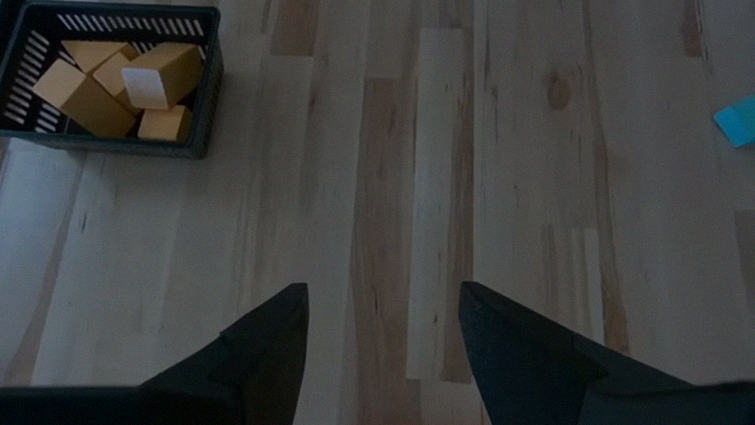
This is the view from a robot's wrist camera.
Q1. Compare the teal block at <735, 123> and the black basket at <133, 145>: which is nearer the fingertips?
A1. Given the teal block at <735, 123> and the black basket at <133, 145>, the closer one to the gripper is the black basket.

